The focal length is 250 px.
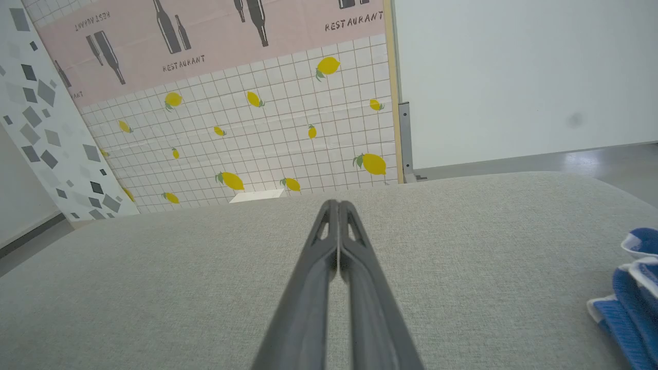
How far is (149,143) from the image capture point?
1.030 m

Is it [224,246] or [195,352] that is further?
[224,246]

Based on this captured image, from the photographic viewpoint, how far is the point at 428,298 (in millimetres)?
228

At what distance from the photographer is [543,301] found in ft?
0.677

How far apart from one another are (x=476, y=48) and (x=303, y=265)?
1070 millimetres

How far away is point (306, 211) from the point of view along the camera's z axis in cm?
40.5

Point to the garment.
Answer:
(629, 303)

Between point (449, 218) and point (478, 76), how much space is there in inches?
32.43

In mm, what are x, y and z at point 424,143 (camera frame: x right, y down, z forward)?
(392, -165, 1050)

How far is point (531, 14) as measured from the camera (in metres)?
0.804

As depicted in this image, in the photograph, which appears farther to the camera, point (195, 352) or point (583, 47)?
point (583, 47)

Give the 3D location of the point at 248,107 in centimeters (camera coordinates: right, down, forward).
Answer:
(-28.9, -26.9, 90.2)

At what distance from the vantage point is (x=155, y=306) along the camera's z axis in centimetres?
27.8

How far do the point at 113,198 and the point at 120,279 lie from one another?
1.168 meters

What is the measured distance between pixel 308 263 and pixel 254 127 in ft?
3.043

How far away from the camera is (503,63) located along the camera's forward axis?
88.0 centimetres

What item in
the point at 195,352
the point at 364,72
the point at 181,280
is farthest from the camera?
the point at 364,72

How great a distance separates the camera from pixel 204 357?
21.7 centimetres
